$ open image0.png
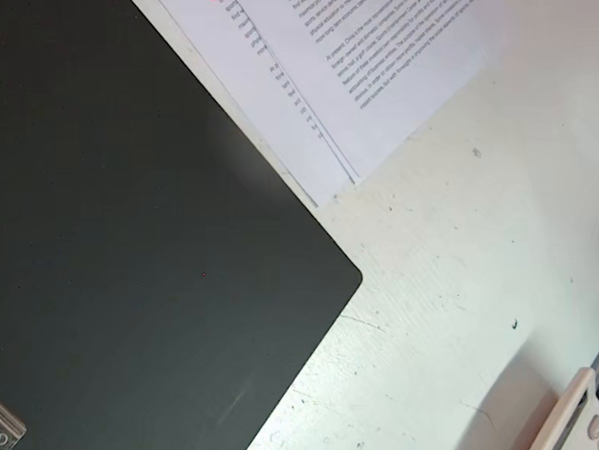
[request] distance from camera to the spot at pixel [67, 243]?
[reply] 25.8 centimetres
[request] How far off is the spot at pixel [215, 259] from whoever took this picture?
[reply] 30.4 centimetres
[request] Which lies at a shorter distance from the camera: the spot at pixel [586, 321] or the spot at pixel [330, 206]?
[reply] the spot at pixel [330, 206]
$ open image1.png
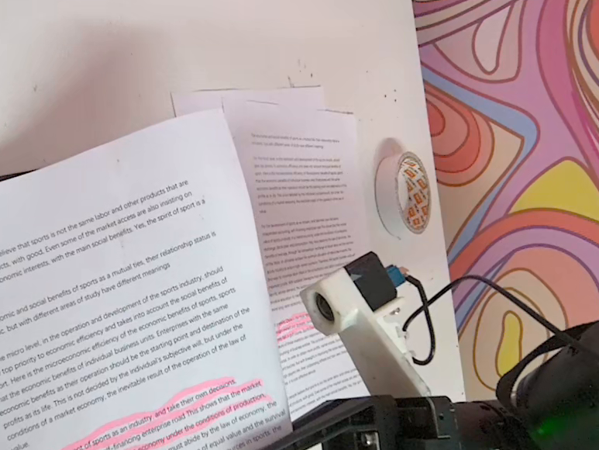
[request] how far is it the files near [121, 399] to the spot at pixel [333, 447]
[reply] 12.6 centimetres
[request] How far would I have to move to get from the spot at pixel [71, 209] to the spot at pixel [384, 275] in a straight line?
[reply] 19.1 centimetres
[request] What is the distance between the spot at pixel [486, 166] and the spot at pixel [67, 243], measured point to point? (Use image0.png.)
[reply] 31.4 centimetres
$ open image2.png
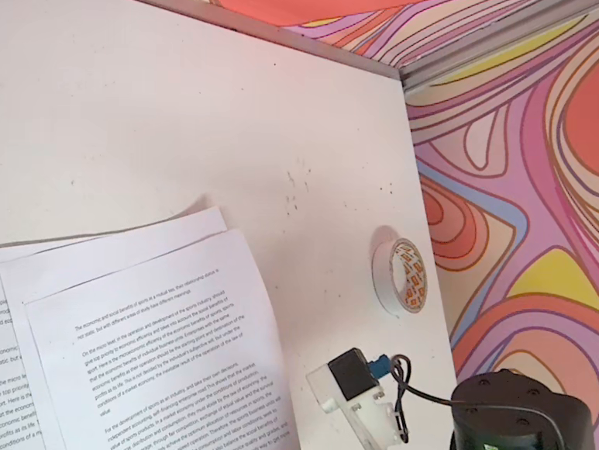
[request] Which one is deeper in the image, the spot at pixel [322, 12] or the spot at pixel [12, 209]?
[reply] the spot at pixel [322, 12]
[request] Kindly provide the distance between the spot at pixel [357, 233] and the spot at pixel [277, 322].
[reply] 19.2 centimetres
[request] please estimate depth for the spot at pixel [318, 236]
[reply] 62.7 centimetres
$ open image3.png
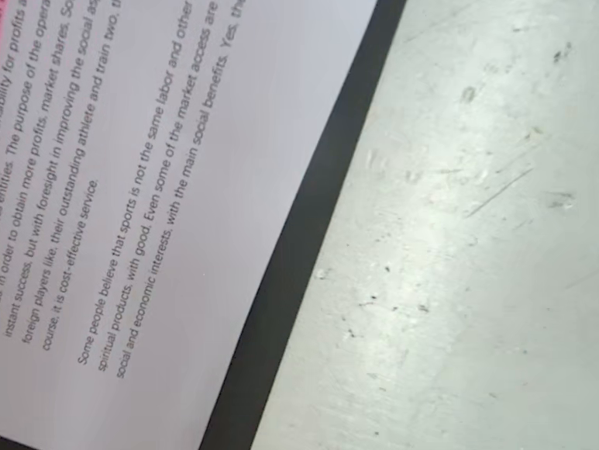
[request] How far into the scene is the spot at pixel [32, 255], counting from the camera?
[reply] 15.0 centimetres
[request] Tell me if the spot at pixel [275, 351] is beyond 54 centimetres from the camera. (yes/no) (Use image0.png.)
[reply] no
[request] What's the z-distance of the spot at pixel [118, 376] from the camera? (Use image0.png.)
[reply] 26.4 centimetres
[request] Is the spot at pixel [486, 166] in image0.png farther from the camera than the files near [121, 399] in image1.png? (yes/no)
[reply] yes
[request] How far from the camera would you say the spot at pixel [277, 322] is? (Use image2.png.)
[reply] 54.2 centimetres
